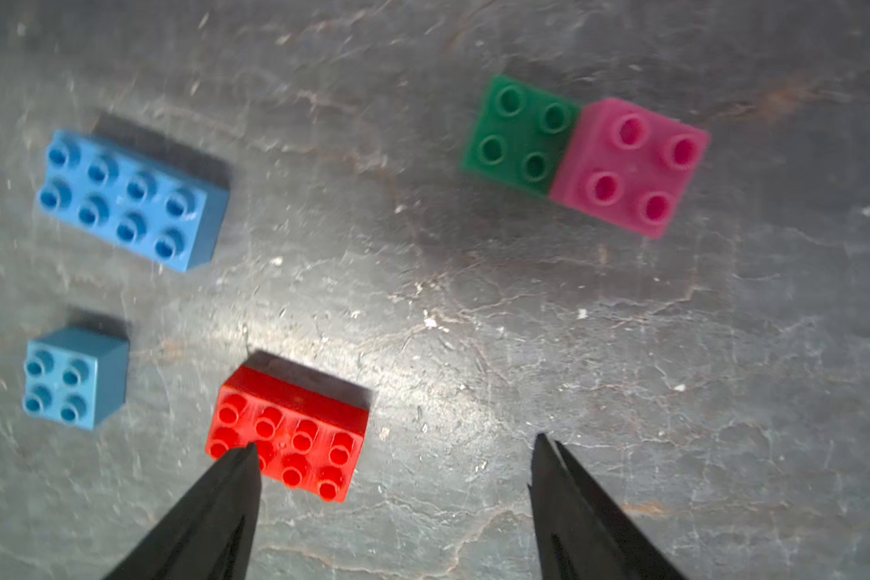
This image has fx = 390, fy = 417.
**Question:** Judging by the camera image, is 'the gripper is not to the left of the long blue brick at (115, 193)' true or false?
A) true
B) false
**Answer:** A

**Question:** Consider two statements: the green brick at (526, 121) is to the right of the long blue brick at (115, 193), and the green brick at (526, 121) is to the left of the long blue brick at (115, 193). Which statement holds, the first claim or the second claim?
A) the second claim
B) the first claim
**Answer:** B

**Question:** Say someone nudges the pink brick at (634, 153) straight away from the middle of the picture. Would it slide left or right?
A) left
B) right
**Answer:** B

**Question:** Is the gripper's left side, from the camera's view, the side facing the pink brick at (634, 153)?
A) yes
B) no
**Answer:** B

